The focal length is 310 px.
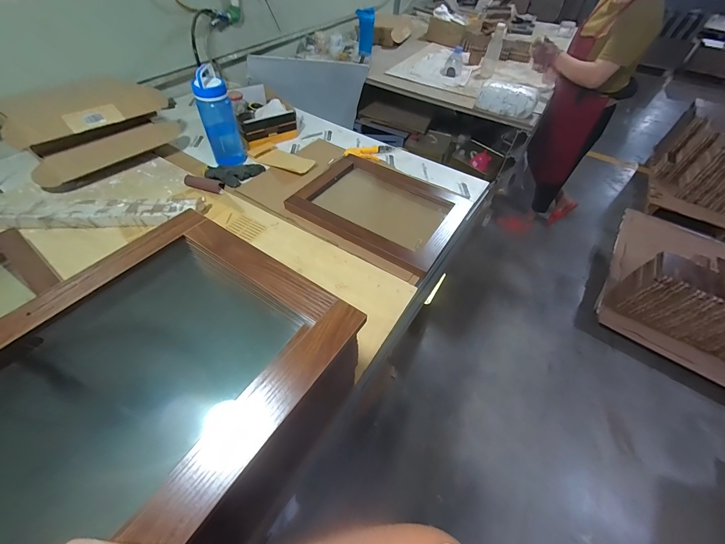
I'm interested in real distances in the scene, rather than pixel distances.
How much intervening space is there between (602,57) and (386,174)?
118.7cm

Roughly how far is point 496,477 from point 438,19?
2.65m

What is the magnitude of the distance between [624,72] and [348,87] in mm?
1325

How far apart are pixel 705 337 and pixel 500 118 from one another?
1588mm

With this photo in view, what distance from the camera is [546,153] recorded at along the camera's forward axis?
6.571ft

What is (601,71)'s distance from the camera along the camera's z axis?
1.40m

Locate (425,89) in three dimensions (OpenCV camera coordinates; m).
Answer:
(0.353, -1.021, 1.725)

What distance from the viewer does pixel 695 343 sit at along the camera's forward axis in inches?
65.63

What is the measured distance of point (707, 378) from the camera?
5.514 ft

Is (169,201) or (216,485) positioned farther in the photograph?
(169,201)

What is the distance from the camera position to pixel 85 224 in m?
0.84

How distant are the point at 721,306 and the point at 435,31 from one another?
2.28 metres

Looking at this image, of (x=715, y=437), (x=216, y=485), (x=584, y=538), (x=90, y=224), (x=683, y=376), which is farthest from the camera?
(x=683, y=376)

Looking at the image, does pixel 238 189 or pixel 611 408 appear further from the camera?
pixel 611 408

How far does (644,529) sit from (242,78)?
2.69m

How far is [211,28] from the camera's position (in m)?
1.31

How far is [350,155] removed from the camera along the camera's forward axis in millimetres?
1142

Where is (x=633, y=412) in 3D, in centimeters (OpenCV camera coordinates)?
(140.4, 72.7, 159.5)

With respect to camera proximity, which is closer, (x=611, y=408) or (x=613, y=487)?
(x=613, y=487)

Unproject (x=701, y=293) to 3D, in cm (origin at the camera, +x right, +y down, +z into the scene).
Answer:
(168.2, 10.4, 153.1)

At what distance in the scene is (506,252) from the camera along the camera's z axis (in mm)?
2025

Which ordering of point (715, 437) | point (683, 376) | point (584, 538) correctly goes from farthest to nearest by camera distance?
point (683, 376), point (715, 437), point (584, 538)

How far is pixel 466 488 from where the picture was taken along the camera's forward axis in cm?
133.8
